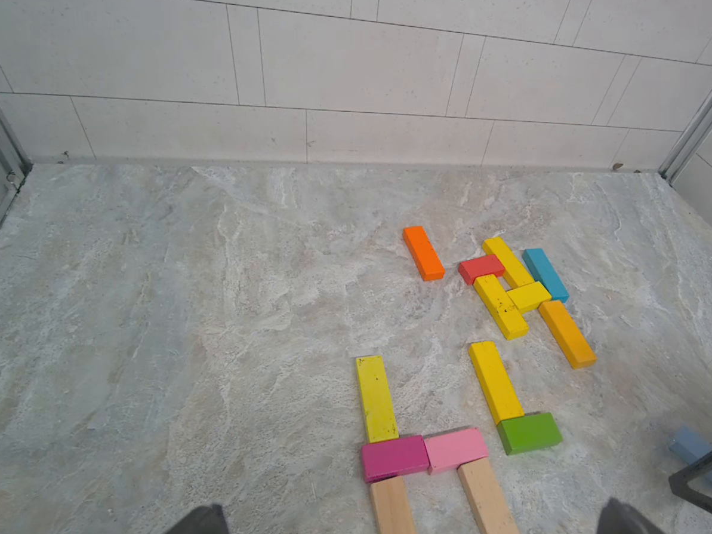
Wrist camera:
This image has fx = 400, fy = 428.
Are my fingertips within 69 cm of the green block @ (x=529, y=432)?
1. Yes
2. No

1. Yes

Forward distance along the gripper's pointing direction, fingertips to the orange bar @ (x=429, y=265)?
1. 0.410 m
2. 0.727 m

1. 0.410 m

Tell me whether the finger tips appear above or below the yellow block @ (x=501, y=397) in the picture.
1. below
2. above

1. below

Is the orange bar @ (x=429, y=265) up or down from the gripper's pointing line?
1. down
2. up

1. down

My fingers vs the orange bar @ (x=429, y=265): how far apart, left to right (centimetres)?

right 1.7 cm

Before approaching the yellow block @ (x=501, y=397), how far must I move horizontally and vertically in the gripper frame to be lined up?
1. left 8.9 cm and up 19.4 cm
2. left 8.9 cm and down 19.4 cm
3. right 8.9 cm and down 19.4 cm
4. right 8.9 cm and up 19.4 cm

3. right 8.9 cm and down 19.4 cm

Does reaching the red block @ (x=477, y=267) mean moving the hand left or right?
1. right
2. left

1. right

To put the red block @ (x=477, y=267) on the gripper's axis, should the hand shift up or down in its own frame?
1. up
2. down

2. down

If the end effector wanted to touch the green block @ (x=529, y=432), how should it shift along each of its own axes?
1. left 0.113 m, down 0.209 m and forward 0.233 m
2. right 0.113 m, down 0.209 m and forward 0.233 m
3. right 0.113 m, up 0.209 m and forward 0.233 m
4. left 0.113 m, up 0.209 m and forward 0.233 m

2. right 0.113 m, down 0.209 m and forward 0.233 m

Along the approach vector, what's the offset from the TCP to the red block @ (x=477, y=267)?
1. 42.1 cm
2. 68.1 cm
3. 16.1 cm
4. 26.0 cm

1. 42.1 cm

